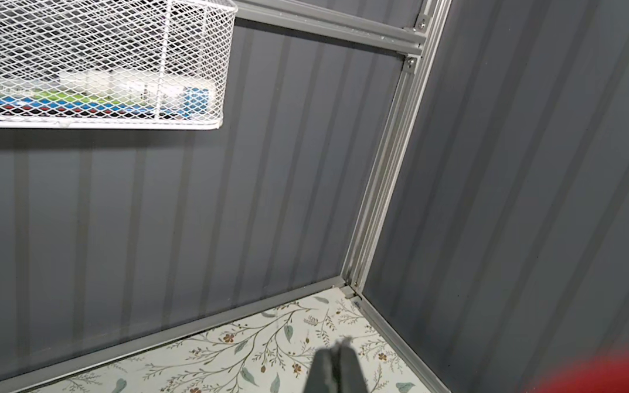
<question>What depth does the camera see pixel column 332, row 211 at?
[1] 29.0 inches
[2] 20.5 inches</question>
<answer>1</answer>
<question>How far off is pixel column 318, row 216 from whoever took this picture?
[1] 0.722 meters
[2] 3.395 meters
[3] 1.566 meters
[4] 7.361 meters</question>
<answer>1</answer>
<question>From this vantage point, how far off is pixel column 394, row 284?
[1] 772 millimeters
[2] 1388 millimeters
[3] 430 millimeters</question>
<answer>1</answer>
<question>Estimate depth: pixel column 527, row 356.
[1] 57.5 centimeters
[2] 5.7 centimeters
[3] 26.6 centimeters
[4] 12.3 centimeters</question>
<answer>1</answer>
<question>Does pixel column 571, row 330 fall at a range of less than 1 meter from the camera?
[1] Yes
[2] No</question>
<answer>1</answer>
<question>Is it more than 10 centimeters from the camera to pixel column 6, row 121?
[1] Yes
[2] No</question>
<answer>1</answer>
